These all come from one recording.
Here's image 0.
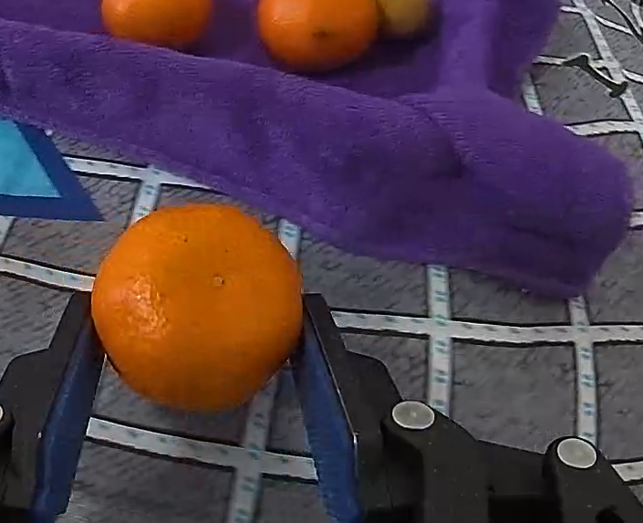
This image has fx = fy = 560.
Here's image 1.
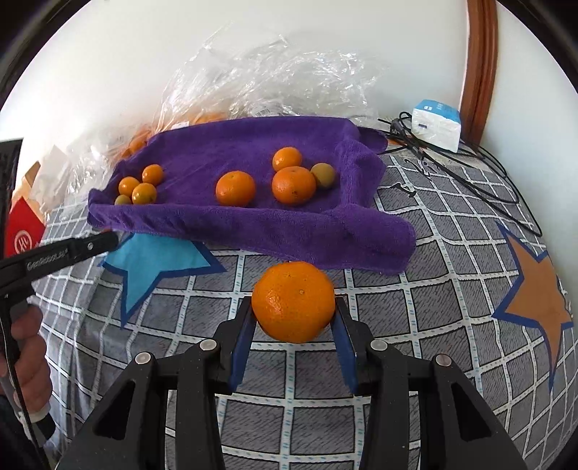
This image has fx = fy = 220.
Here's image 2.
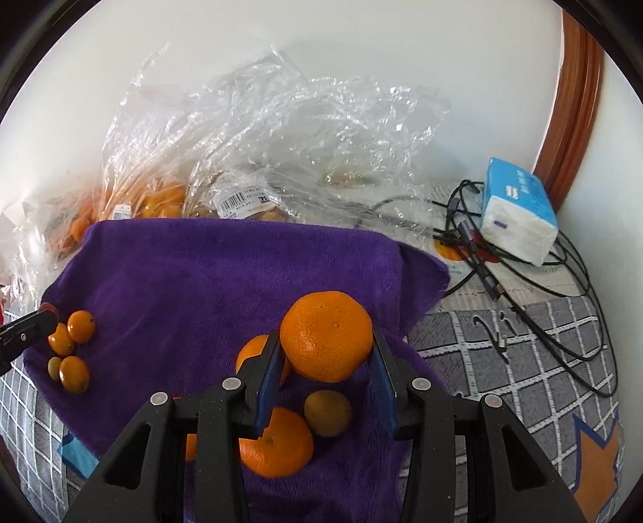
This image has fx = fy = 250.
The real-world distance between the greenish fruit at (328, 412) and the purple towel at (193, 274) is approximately 6.3 inches.
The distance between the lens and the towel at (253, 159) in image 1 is 10.7 inches.
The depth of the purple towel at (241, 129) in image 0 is 5.7 inches.
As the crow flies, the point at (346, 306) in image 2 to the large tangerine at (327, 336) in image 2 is 0.7 inches.
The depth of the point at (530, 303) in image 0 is 6.0 inches.
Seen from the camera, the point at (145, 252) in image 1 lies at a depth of 7.7 inches.
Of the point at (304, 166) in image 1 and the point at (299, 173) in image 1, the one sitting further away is the point at (304, 166) in image 1.
